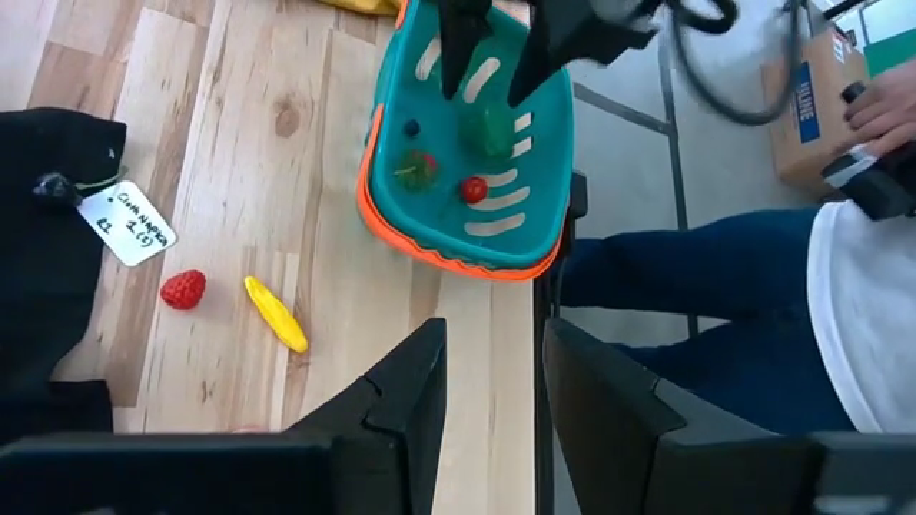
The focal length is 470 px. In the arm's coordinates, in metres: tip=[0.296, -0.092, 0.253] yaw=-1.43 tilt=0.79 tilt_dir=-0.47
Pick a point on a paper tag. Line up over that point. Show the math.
Paper tag: at (128, 222)
Where the gripper would land: (290, 375)
Error right in the picture ≈ -0.113 m
Error up in the picture ≈ 0.096 m
Picture right, in the arm's axes = (cos(yaw), sin(yaw)) = (cos(-1.43), sin(-1.43)) = (0.140, -0.990)
Picture up, in the arm's axes = (-sin(yaw), cos(yaw)) = (0.990, 0.140)
Move = error right × picture right + error up × picture up = -0.113 × (0.140, -0.990) + 0.096 × (0.990, 0.140) = (0.079, 0.125) m
New position = tip + move = (0.296, -0.092) + (0.079, 0.125) = (0.375, 0.033) m
Distance to move = √(0.079² + 0.125²) = 0.148 m
Lined up to begin with (within 0.02 m)? 0.148 ≥ 0.02, so no
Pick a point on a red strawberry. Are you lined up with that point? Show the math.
Red strawberry: at (182, 291)
Where the gripper would land: (290, 375)
Error right in the picture ≈ -0.076 m
Error up in the picture ≈ 0.051 m
Picture right, in the arm's axes = (cos(yaw), sin(yaw)) = (cos(-1.43), sin(-1.43)) = (0.140, -0.990)
Picture up, in the arm's axes = (-sin(yaw), cos(yaw)) = (0.990, 0.140)
Move = error right × picture right + error up × picture up = -0.076 × (0.140, -0.990) + 0.051 × (0.990, 0.140) = (0.040, 0.082) m
New position = tip + move = (0.296, -0.092) + (0.040, 0.082) = (0.336, -0.010) m
Distance to move = √(0.040² + 0.082²) = 0.091 m
Lined up (within 0.02 m)? 0.091 ≥ 0.02, so no
